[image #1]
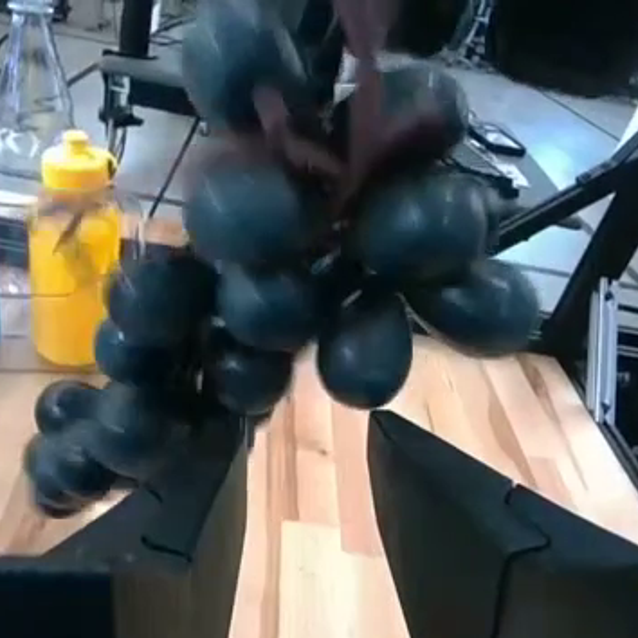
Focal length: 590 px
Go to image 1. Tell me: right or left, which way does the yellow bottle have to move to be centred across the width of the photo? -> right
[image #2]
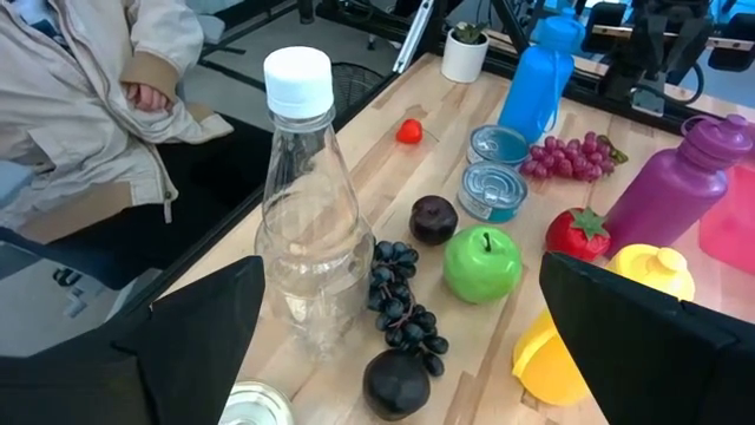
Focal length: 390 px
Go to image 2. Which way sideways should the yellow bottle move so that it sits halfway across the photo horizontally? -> left
